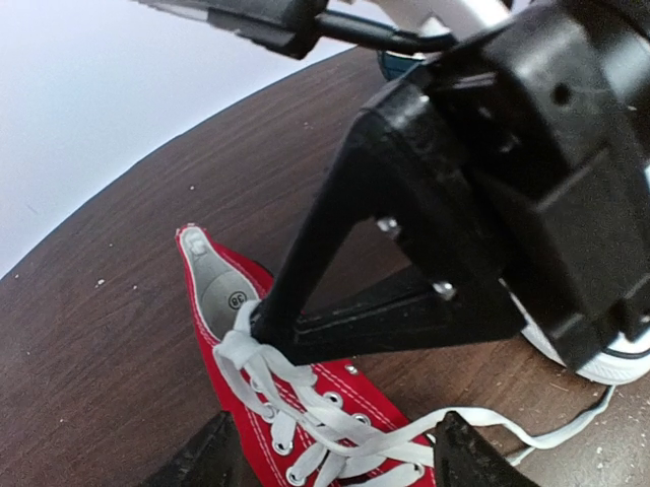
the spot at pixel (486,115) observed depth (inches) ... 1.9
depth reading for the spot at pixel (89,66) (inches) ... 12.2
range to the spot at pixel (184,182) (inches) ... 13.8
the spot at pixel (492,219) distance to camera (inches) ... 2.6
sensor-to-spot at pixel (135,217) distance (inches) ... 13.2
